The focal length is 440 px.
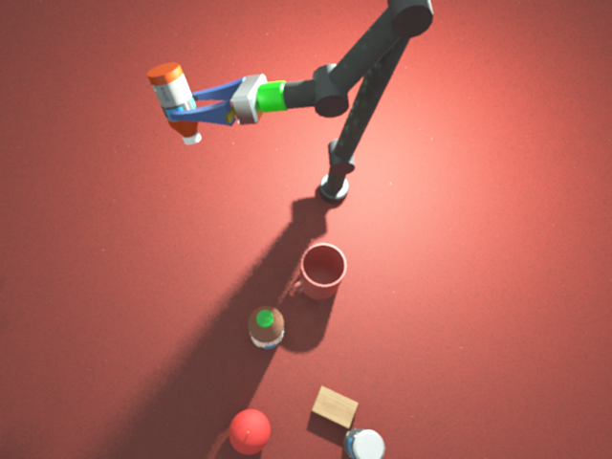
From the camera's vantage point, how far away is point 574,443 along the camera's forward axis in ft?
2.900

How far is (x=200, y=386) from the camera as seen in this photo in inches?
34.91

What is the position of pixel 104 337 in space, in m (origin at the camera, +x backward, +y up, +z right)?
(-0.914, -0.222, -0.416)

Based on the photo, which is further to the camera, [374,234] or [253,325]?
[374,234]

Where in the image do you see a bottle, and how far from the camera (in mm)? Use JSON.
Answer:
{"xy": [266, 327], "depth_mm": 794}

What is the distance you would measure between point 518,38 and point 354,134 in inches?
32.46

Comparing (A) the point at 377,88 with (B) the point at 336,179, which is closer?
(A) the point at 377,88

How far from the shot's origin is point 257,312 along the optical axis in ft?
2.716

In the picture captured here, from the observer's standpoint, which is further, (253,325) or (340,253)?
(340,253)

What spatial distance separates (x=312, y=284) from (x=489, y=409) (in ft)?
1.452

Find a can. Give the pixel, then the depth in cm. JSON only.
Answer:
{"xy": [363, 445], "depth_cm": 74.0}

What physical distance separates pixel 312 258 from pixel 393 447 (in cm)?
40.8

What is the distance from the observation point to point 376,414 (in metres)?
0.885

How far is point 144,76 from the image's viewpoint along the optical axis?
3.876 ft

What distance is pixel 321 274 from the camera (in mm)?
988

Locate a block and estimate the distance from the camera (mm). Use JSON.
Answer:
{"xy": [335, 406], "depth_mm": 861}

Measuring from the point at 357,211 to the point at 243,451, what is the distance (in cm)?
56.5

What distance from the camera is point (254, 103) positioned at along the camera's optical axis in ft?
2.243

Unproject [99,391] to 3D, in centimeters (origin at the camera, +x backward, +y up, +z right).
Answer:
(-87.3, -32.0, -40.6)

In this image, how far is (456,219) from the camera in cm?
106.6
